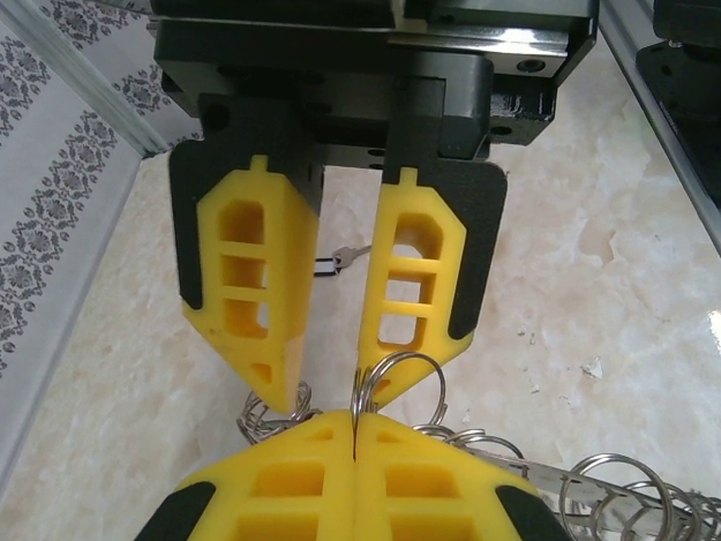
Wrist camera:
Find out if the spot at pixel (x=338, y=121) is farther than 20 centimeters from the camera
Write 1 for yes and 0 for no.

0

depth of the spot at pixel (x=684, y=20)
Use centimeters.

approx. 32.2 centimeters

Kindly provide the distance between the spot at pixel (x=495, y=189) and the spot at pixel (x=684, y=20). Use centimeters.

approx. 34.3 centimeters

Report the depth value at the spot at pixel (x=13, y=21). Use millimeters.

approx. 643 millimeters

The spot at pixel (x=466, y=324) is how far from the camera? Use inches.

approx. 4.1 inches

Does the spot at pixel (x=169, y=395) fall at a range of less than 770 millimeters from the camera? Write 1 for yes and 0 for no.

1

